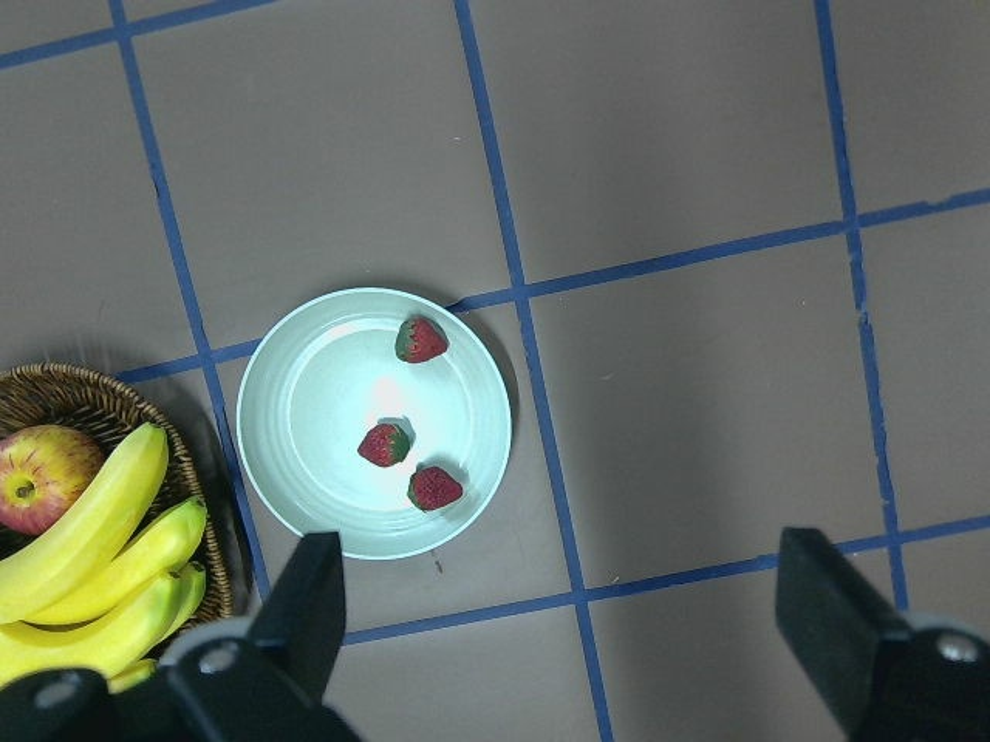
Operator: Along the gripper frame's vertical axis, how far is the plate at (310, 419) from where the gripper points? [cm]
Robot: Down 7.6 centimetres
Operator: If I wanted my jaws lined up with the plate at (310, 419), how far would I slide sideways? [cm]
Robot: Left 16.6 centimetres
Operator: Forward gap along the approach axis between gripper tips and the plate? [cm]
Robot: About 36.4 centimetres
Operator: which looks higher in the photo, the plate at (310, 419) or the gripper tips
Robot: The plate at (310, 419)
